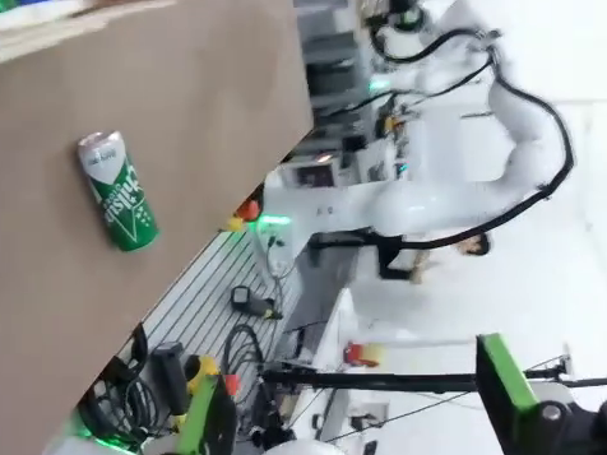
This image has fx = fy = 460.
Query: From this vantage point, how far off is point [19, 166] in millimeters? Reply in plain English.
Result: From the viewpoint of this photo, point [19, 166] is 388 millimetres away.
Query: Need depth of point [589, 116] from the camera. [millimeters] Reply in plain English.
Result: From where the picture was taken, point [589, 116] is about 3516 millimetres away.
Query: Depth estimate for point [529, 13], please. [millimeters] Reply in plain English.
Result: Measured from the camera, point [529, 13] is 3348 millimetres away.
Query: Estimate the real-world distance between point [12, 65] and point [19, 166]. [millimeters] Reply in plain English.
Result: The actual distance between point [12, 65] and point [19, 166] is close to 99 millimetres.
Query: Taking 400 millimetres as the threshold, is point [362, 382] beyond it from the camera? True or false?
Result: true
Query: What's the distance to point [529, 249] from the camera position in millimeters? Reply in plain English.
Result: The camera depth at point [529, 249] is 3494 millimetres.
Query: What's nearer the camera in this picture, point [235, 165] or point [12, 65]? Reply in plain English.
Result: Between point [235, 165] and point [12, 65], the one more in the foreground is point [12, 65].
